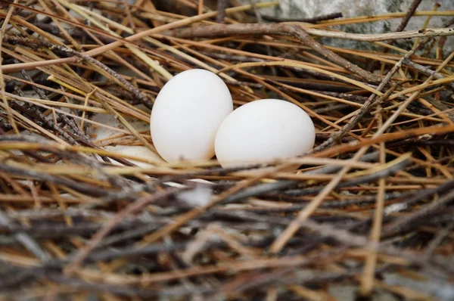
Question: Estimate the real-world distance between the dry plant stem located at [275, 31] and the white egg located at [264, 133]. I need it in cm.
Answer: about 6.2 centimetres

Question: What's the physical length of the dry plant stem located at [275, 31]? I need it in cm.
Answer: about 9.3 centimetres

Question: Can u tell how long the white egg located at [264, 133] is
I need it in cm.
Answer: about 3.7 centimetres

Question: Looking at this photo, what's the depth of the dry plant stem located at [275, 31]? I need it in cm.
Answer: about 31.9 centimetres

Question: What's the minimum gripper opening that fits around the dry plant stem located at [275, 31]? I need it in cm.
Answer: about 0.4 centimetres

